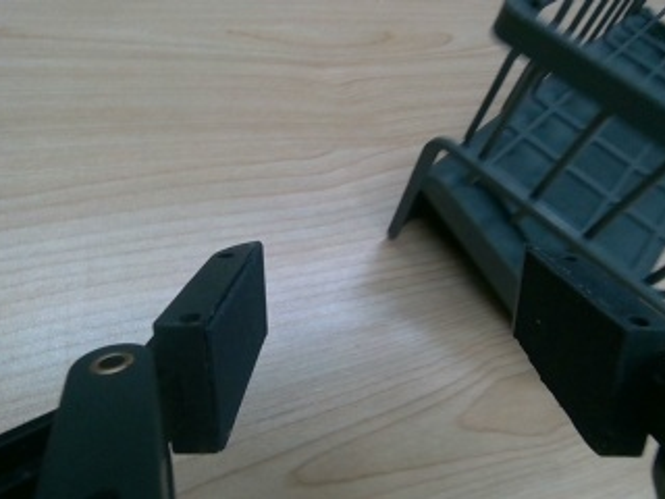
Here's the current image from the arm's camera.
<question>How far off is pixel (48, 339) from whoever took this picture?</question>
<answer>approximately 149 millimeters</answer>
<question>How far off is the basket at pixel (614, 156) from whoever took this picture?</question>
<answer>approximately 210 millimeters</answer>
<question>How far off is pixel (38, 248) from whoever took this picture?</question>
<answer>approximately 165 millimeters</answer>
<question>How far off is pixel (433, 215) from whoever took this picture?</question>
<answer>approximately 205 millimeters</answer>
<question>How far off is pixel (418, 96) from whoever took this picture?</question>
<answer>approximately 250 millimeters</answer>
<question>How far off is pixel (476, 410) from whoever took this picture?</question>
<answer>approximately 159 millimeters</answer>
